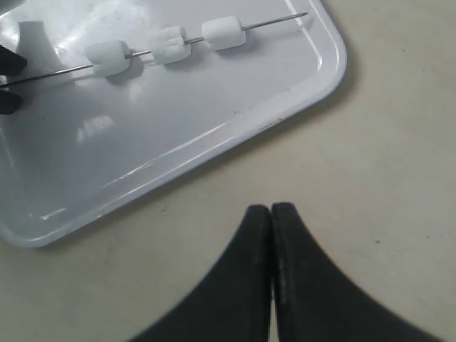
(1) I need the distance from the fingertips to the tray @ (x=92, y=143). Reply in plain English.
Solution: The straight-line distance between the gripper tips and the tray is 22.6 cm.
(2) What distance is the metal skewer from the robot's fingertips? Reply in plain English.
Solution: The metal skewer sits 21.0 cm from the gripper's fingertips.
